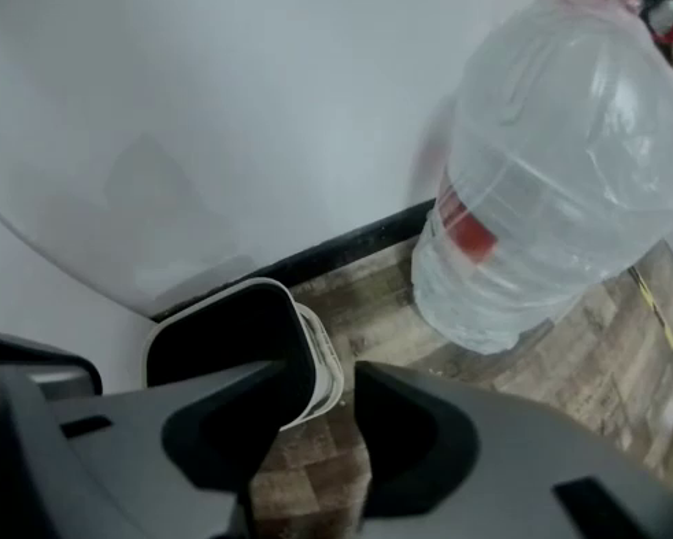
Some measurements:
| the container at (221, 338) distance from lens (cm) | 25.4 |
| foreground pick, pixel (473, 288) vs pixel (232, 93) | pixel (232, 93) |
| 3D distance between pixel (351, 155) and the container at (221, 338) (cm) | 31.4 |
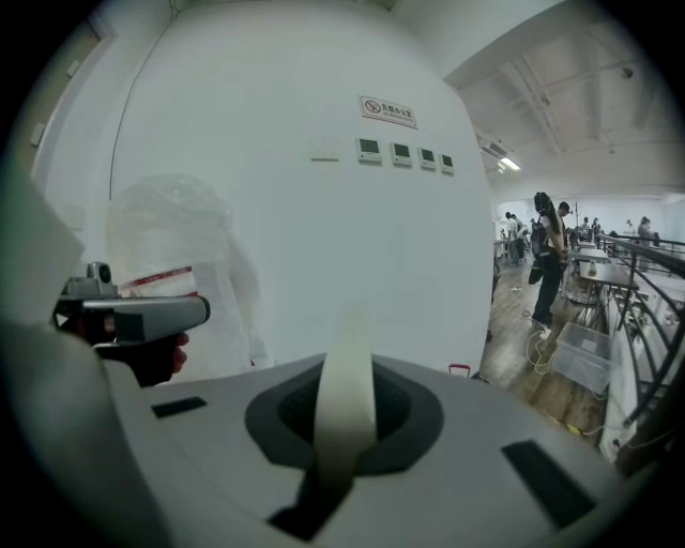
| pixel (364, 265) distance from lens (cm) | 51.6 |
| foreground pick, pixel (213, 368) vs pixel (280, 234) | pixel (213, 368) |
| 3D distance between pixel (364, 265) and pixel (260, 227) (cm) | 33.0 |
